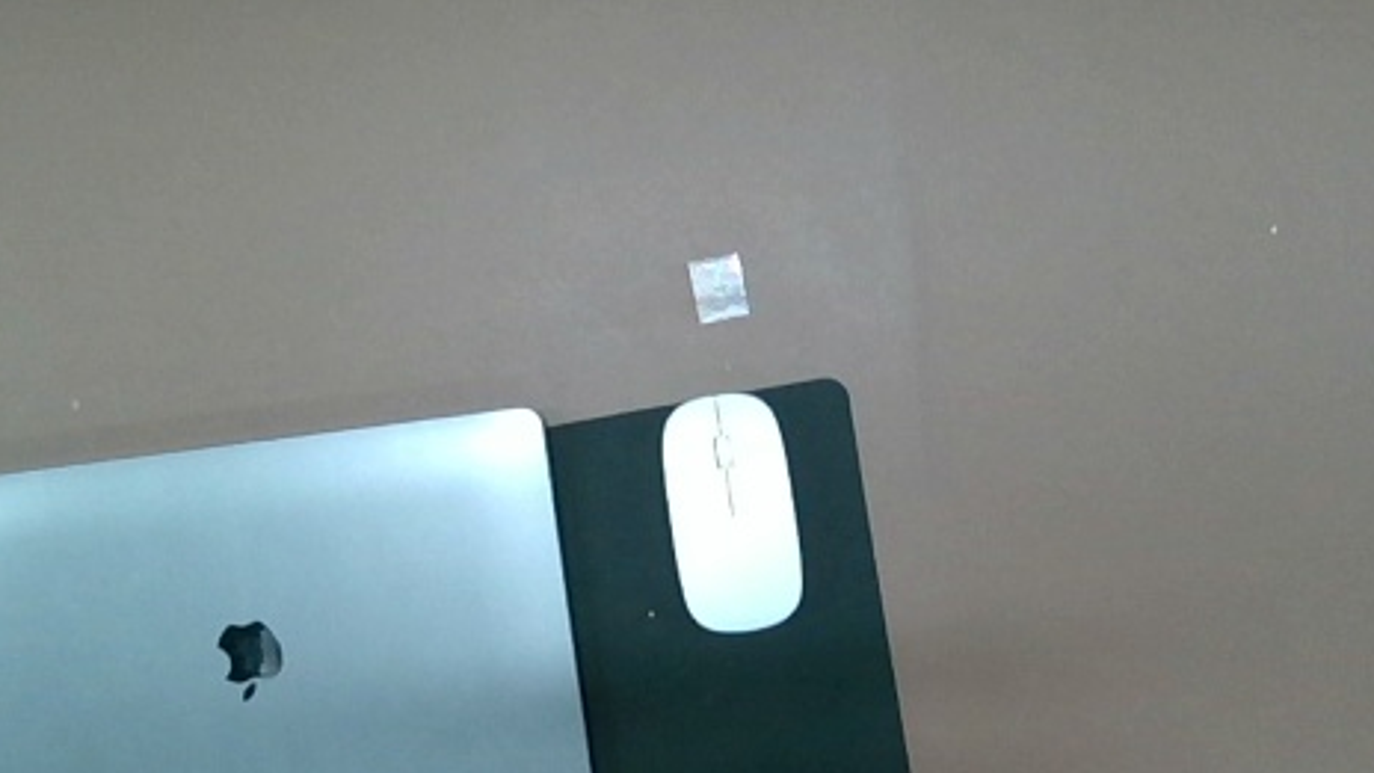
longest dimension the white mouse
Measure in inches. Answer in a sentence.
Along its longest axis, the white mouse measures 4.5 inches.

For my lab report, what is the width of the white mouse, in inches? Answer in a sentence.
Side to side, the width of the white mouse is about 2.3 inches.

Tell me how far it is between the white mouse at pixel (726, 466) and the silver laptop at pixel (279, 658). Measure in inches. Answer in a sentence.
From the white mouse at pixel (726, 466) to the silver laptop at pixel (279, 658) it is 9.1 inches.

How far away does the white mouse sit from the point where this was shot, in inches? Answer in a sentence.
In camera coordinates, the white mouse has a depth of 21.6 inches.

